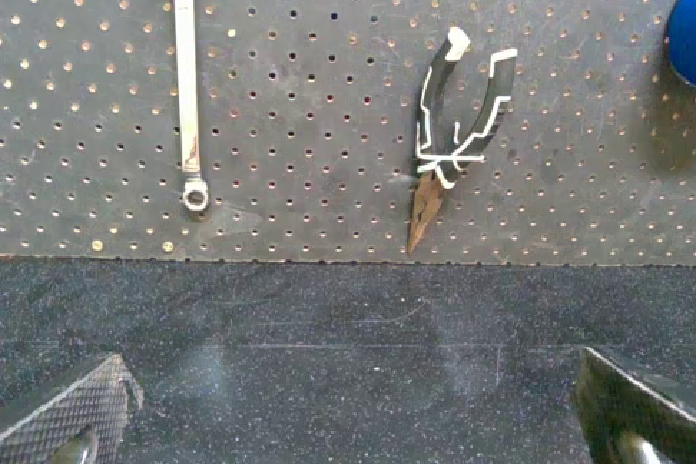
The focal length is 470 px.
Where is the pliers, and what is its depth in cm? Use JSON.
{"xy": [443, 158], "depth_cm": 32.8}
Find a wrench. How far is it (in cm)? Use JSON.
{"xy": [192, 135], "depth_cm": 31.7}
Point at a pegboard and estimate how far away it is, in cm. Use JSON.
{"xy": [640, 171], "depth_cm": 36.1}
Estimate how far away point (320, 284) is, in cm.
35.2
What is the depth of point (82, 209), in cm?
33.9
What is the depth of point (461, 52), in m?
0.294
